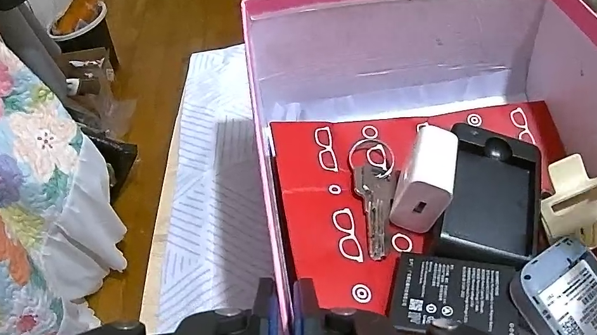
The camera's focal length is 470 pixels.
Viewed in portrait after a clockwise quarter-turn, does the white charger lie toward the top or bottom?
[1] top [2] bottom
2
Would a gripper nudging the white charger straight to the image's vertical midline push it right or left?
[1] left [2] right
1
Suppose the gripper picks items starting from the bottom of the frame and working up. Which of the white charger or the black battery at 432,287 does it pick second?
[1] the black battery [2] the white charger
2
